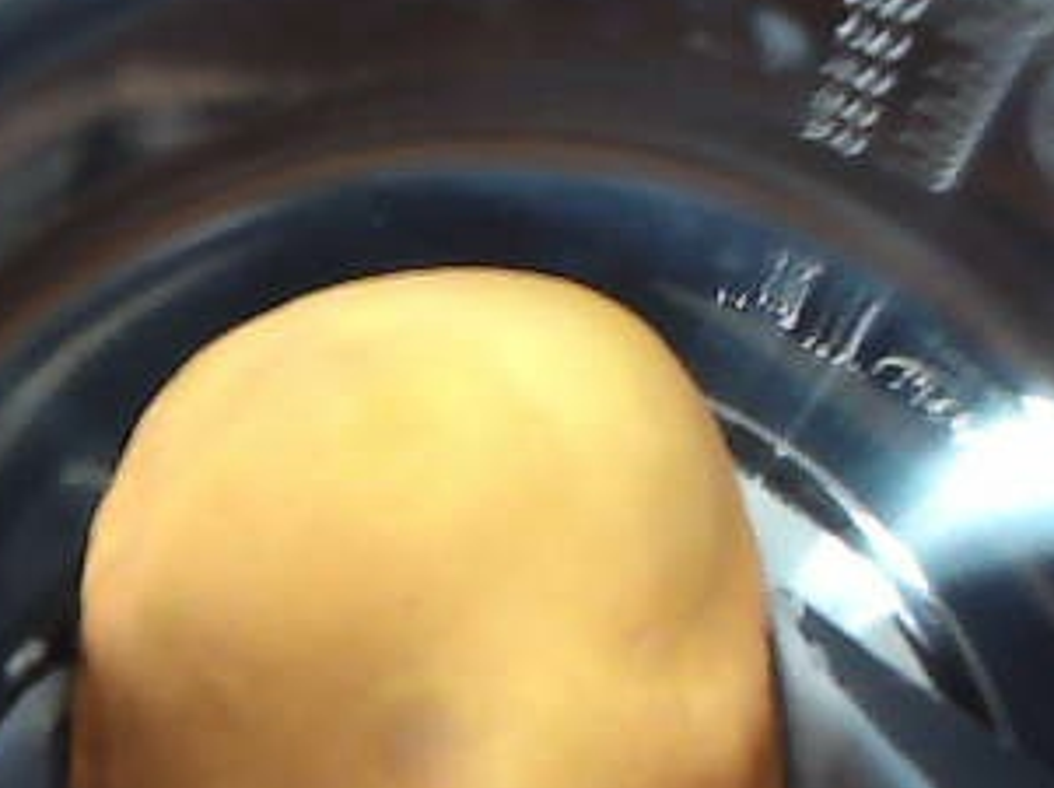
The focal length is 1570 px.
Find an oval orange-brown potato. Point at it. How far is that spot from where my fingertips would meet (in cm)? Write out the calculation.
Where the fingertips would meet: pixel (422, 639), depth ~ 13.4 cm
Oval orange-brown potato: pixel (421, 740), depth ~ 10.5 cm
Forward = object depth - fingertip depth = 10.5 - 13.4 = -2.9 cm
Right of the fingertips ~ 0.0 cm
Down from the fingertips ~ 0.1 cm
Straight-line distance = sqrt(forward**2 + right**2 + down**2) = sqrt((-2.9)**2 + 0.0**2 + 0.1**2) = 2.9 cm
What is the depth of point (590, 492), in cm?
11.3
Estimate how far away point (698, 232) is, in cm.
17.8
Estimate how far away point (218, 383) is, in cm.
12.0
